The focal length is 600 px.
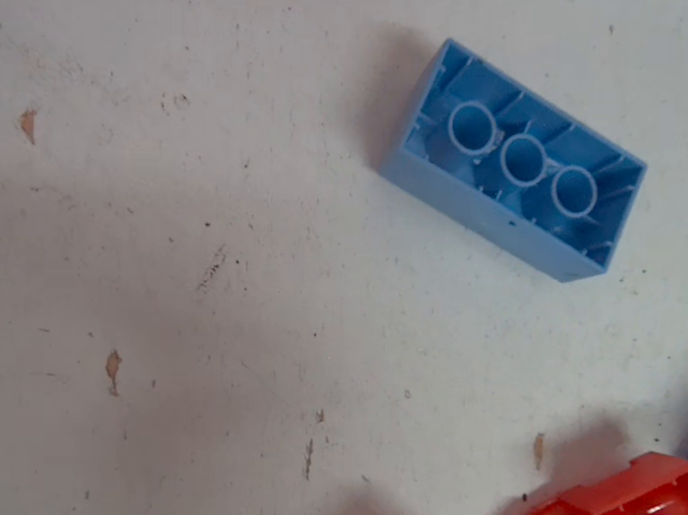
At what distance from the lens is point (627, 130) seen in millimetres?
200

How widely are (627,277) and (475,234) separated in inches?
2.06

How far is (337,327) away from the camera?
16.8 cm

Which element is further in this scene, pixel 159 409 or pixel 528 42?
pixel 528 42

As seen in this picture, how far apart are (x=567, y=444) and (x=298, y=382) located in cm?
8.3

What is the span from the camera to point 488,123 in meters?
0.165

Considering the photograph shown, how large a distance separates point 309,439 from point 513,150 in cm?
9.2

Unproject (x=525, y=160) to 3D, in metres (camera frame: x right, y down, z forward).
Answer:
(0.048, -0.023, 0.170)

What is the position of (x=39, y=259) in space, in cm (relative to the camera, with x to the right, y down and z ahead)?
(-7.9, 0.1, 15.2)

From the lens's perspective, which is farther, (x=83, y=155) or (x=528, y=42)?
(x=528, y=42)

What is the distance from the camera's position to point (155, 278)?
158mm

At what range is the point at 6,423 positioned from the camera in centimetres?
14.4

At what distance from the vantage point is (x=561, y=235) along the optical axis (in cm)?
17.4

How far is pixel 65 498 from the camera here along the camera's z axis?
144mm

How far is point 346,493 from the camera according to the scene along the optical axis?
0.161 metres

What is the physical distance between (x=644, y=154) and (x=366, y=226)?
0.308 ft

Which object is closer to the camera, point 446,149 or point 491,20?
point 446,149

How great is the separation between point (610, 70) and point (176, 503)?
0.178 meters

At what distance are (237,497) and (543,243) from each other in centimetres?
10.3

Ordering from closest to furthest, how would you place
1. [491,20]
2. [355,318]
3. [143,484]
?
[143,484], [355,318], [491,20]

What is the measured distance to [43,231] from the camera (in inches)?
6.05

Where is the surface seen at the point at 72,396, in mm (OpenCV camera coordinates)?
(-70, 34, 149)

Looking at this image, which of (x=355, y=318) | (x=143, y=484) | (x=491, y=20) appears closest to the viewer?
(x=143, y=484)
